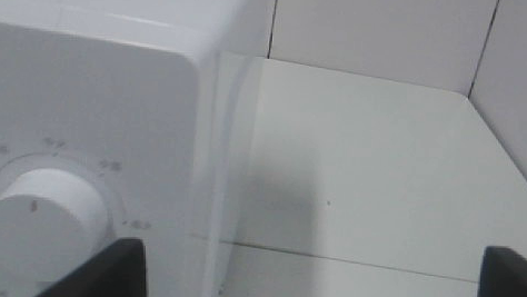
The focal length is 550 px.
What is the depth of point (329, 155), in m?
0.710
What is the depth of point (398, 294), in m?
0.487
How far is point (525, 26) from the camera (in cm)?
82.2
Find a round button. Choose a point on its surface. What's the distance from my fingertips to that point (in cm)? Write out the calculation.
Where the fingertips would meet: at (319, 281), depth ≈ 12.0 cm
Round button: at (47, 223), depth ≈ 18.9 cm
Forward = object depth − fingertip depth = 18.9 − 12.0 = 6.9 cm
Right of the fingertips ≈ -9.2 cm
Down from the fingertips ≈ -0.2 cm
Total distance = √(forward² + right² + down²) = √(6.9² + (-9.2)² + (-0.2)²) = 11.5 cm
